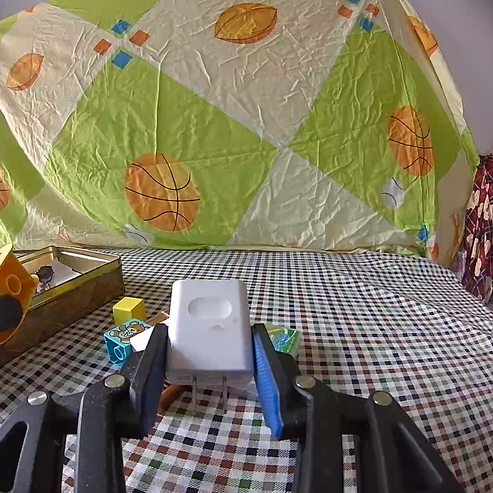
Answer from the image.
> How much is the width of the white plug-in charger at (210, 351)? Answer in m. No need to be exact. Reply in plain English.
Approximately 0.03 m.
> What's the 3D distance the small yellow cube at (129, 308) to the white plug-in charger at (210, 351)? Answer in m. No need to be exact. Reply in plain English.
Roughly 0.19 m in a straight line.
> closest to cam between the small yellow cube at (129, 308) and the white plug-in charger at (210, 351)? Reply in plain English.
It's the white plug-in charger.
